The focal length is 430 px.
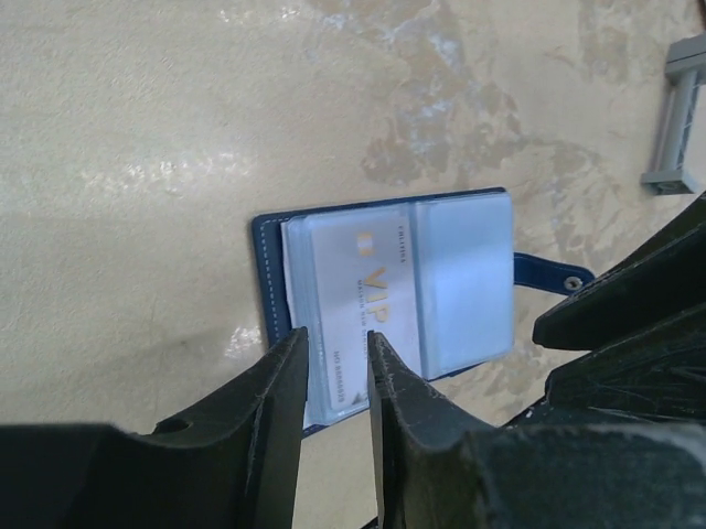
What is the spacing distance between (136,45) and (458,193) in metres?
0.163

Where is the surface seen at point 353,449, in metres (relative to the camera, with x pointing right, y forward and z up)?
(-0.003, 0.219, -0.093)

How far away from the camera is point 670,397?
126 mm

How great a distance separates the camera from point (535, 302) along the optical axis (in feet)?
0.977

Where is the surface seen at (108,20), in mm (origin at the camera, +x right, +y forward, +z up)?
(-87, 147, 86)

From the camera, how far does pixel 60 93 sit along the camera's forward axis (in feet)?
0.462

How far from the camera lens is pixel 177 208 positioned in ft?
0.537

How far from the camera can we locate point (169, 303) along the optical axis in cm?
16.5

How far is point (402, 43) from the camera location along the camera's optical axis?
217 mm

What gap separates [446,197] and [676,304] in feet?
0.376

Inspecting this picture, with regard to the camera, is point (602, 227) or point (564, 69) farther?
point (602, 227)

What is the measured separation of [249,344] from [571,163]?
26.1 cm

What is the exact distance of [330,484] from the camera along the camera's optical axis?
0.701 feet

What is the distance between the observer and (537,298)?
0.981 ft

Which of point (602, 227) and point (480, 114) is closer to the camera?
point (480, 114)

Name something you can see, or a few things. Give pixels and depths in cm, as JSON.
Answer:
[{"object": "holder", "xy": [268, 281], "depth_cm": 18.2}, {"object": "card", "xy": [359, 292], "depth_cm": 20.0}]

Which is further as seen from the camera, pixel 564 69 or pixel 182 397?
pixel 564 69

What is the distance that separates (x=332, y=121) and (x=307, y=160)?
23 mm
